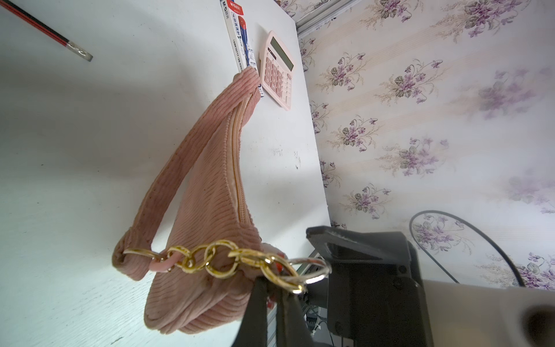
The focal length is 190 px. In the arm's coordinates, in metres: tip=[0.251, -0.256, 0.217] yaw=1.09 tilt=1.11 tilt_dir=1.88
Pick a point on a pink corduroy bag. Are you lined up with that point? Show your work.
Pink corduroy bag: pixel (193, 302)
Going straight down, the gripper lands at: (274, 281)
Error right in the picture ≈ -0.016 m
Error up in the picture ≈ -0.013 m
Picture right, in the arm's axes = (cos(yaw), sin(yaw)) = (cos(1.09), sin(1.09)) = (0.462, 0.887)
Picture up, in the arm's axes = (-sin(yaw), cos(yaw)) = (-0.887, 0.462)
Move = error right × picture right + error up × picture up = -0.016 × (0.462, 0.887) + (-0.013) × (-0.887, 0.462) = (0.004, -0.020) m
New position = tip + move = (0.251, -0.256) + (0.004, -0.020) = (0.255, -0.276) m
Distance to move = √(0.004² + (-0.020)²) = 0.02040 m
Lined up (within 0.02 m)? 0.02040 ≥ 0.02, so no
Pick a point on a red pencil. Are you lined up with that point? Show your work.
Red pencil: pixel (64, 40)
Going straight down, the gripper lands at: (274, 281)
Error right in the picture ≈ -0.072 m
Error up in the picture ≈ 0.190 m
Picture right, in the arm's axes = (cos(yaw), sin(yaw)) = (cos(1.09), sin(1.09)) = (0.462, 0.887)
Picture up, in the arm's axes = (-sin(yaw), cos(yaw)) = (-0.887, 0.462)
Move = error right × picture right + error up × picture up = -0.072 × (0.462, 0.887) + 0.190 × (-0.887, 0.462) = (-0.202, 0.024) m
New position = tip + move = (0.251, -0.256) + (-0.202, 0.024) = (0.049, -0.232) m
Distance to move = √((-0.202)² + 0.024²) = 0.203 m
Lined up (within 0.02 m)? 0.203 ≥ 0.02, so no
